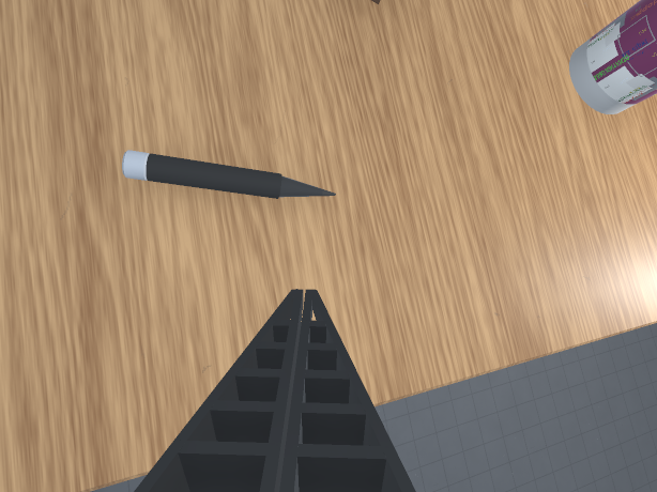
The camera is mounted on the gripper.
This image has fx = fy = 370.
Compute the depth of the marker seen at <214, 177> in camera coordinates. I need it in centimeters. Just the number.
18.6
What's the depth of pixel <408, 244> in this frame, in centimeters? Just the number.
22.4
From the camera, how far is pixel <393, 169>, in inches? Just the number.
9.1
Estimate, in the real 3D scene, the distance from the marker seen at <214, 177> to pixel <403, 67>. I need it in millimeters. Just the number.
151
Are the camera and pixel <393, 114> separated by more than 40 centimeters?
No.
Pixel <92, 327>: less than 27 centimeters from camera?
Yes.
